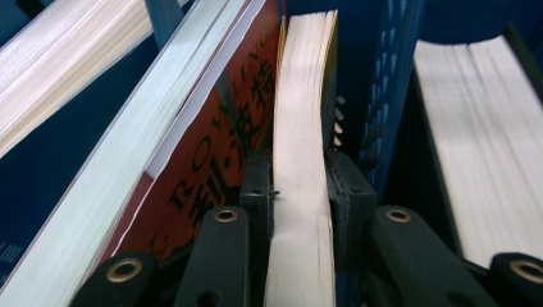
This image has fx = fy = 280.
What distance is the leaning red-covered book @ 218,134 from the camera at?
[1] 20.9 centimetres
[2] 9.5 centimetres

2

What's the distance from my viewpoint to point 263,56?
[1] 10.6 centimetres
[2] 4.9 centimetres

1

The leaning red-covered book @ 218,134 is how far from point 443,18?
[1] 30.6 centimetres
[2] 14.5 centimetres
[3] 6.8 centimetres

2

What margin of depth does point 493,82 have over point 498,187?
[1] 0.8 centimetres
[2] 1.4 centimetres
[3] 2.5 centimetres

3

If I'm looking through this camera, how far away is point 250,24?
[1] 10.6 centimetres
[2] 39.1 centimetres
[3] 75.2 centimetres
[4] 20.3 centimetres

1

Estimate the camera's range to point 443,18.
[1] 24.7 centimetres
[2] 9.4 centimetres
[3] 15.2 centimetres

3

